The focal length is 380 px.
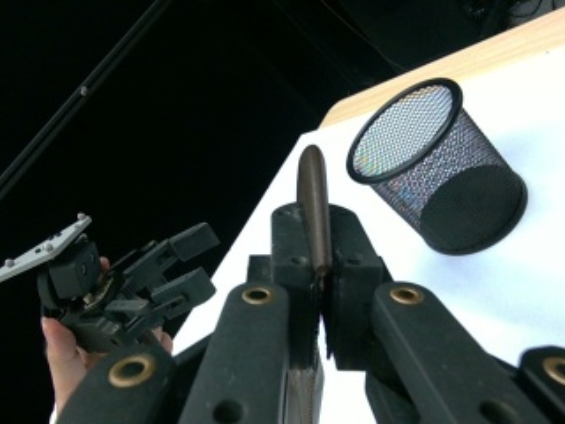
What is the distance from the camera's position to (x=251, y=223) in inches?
23.93

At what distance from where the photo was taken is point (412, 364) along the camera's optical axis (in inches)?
2.30

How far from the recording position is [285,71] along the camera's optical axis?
1.53 metres

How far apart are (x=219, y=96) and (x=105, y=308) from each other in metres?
1.19

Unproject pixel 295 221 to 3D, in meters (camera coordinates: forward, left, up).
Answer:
(0.108, -0.004, -0.003)

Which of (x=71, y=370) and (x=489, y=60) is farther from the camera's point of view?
(x=489, y=60)

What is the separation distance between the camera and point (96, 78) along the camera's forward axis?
1102 mm

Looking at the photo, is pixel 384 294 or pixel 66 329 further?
pixel 66 329

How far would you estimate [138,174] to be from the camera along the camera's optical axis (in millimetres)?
1199

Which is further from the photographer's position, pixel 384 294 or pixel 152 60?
pixel 152 60

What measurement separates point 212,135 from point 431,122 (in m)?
1.14

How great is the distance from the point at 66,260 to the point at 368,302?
0.28 meters

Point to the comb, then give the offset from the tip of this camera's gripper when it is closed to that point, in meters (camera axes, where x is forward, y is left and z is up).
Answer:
[311, 207], offset (-0.015, 0.000, 0.009)

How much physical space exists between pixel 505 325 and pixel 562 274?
0.04m

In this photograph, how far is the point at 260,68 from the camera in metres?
1.47

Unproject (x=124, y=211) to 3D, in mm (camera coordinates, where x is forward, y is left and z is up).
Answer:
(1177, 489, 3)

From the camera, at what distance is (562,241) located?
0.770 ft

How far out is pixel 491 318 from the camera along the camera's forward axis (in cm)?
23.9
